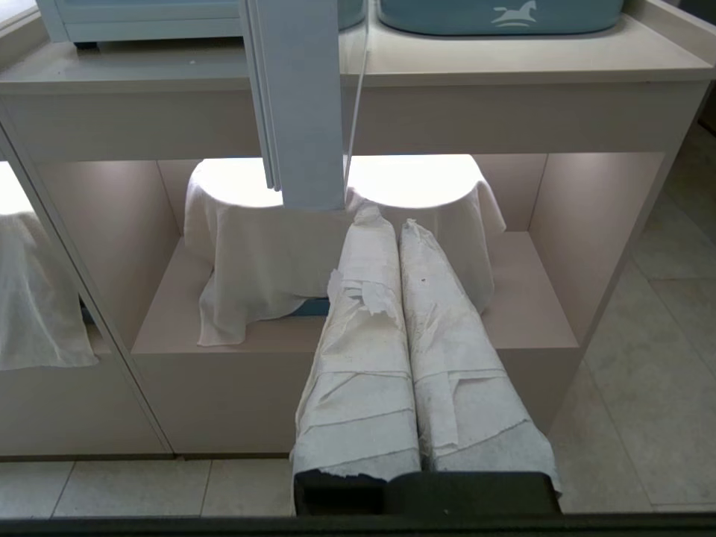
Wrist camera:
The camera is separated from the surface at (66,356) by 87 cm.
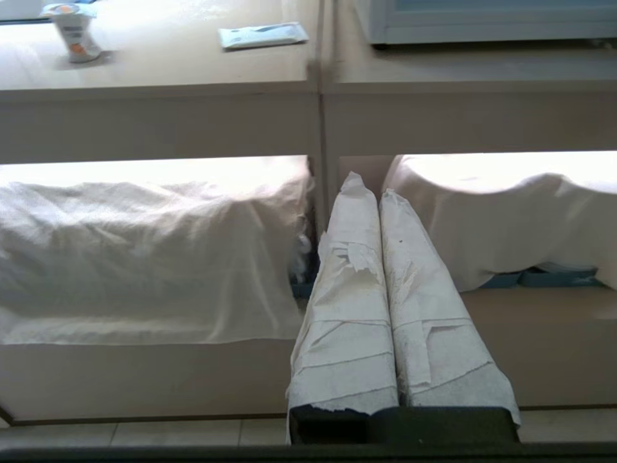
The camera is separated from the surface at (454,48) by 55 cm.
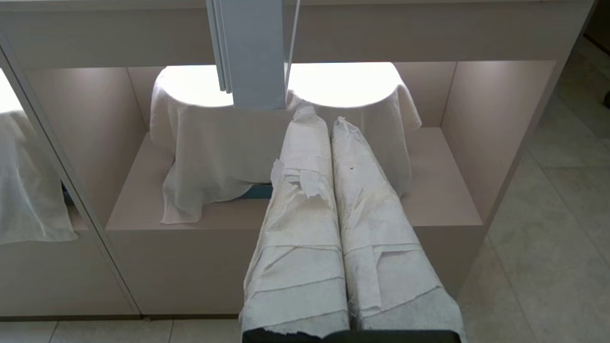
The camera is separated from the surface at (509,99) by 77 cm.
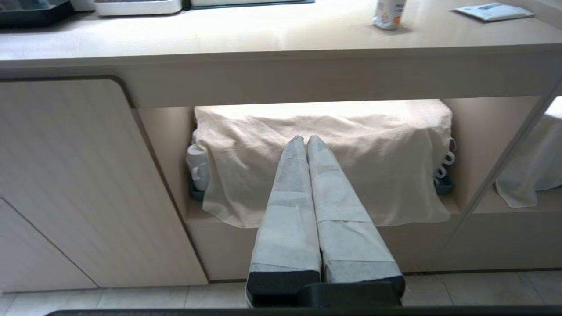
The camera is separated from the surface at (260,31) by 55 cm.
